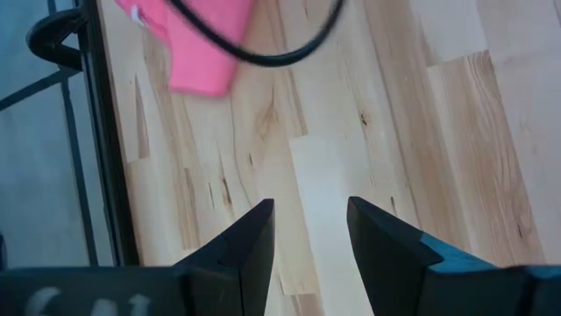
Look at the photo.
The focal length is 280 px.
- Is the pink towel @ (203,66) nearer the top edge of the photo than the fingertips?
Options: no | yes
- yes
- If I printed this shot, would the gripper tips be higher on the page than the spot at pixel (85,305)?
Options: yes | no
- yes
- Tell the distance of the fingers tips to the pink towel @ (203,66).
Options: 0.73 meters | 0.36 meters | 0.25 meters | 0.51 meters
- 0.25 meters
